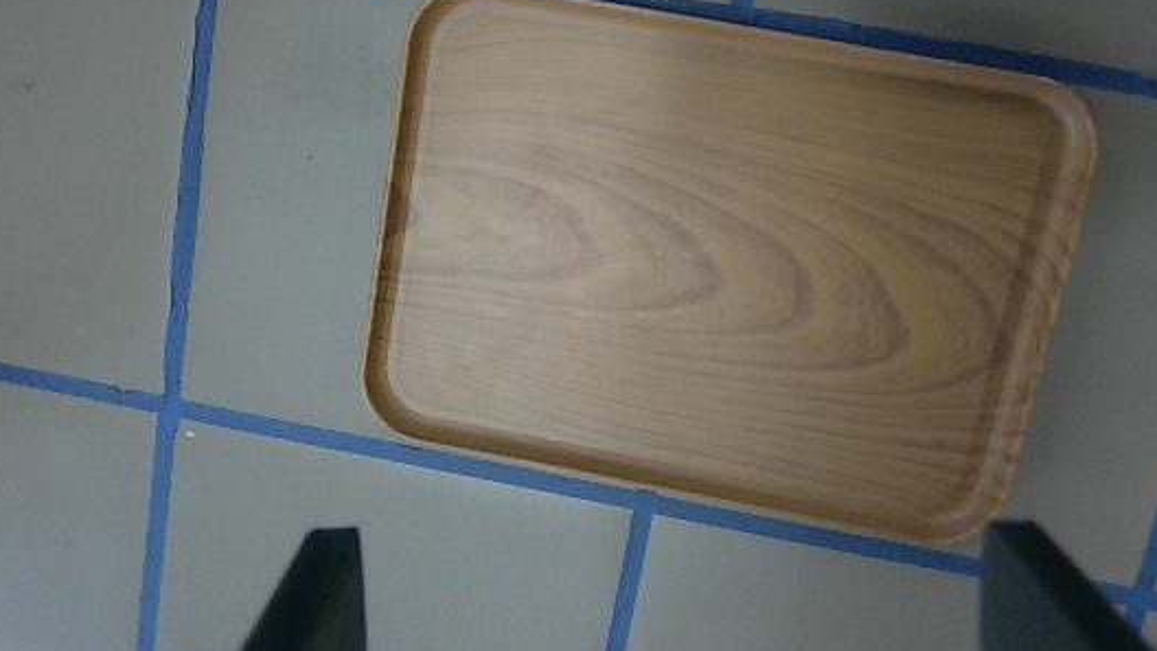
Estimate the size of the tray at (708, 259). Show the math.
Actual size ≈ 30.9 cm
Edges: (386, 205), (1048, 322)
Apparent size = √((1048 - 386)² + (322 - 205)²) = 672 px
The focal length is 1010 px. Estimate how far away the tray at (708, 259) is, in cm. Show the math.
Distance = focal length · actual size / apparent size = 1010 · 30.9 / 672 = 46.4 cm
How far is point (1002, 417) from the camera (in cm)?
47.1
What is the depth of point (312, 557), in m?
0.14
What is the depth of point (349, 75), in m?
0.47
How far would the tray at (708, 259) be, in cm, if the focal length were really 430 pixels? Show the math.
Distance = focal length · actual size / apparent size = 430 · 30.9 / 672 = 19.8 cm
